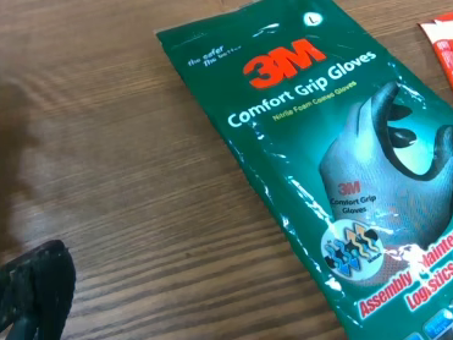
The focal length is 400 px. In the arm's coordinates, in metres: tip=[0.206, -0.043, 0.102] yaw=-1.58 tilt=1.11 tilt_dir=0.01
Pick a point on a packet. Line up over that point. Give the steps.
Packet: at (391, 192)
Spot straight below the gripper: below the image
Offset right in the image ≈ 0.058 m
Offset up in the image ≈ 0.070 m
Image right, in the arm's axes = (cos(yaw), sin(yaw)) = (cos(-1.58), sin(-1.58)) = (-0.009, -1.000)
Image up, in the arm's axes = (-sin(yaw), cos(yaw)) = (1.000, -0.009)
Move = offset right × image right + offset up × image up = 0.058 × (-0.009, -1.000) + 0.070 × (1.000, -0.009) = (0.069, -0.059) m
Target = tip + move = (0.206, -0.043) + (0.069, -0.059) = (0.275, -0.102) m
Distance to move = √(0.069² + (-0.059)²) = 0.091 m
Lined up before moving (within 0.02 m)? 0.091 ≥ 0.02, so no
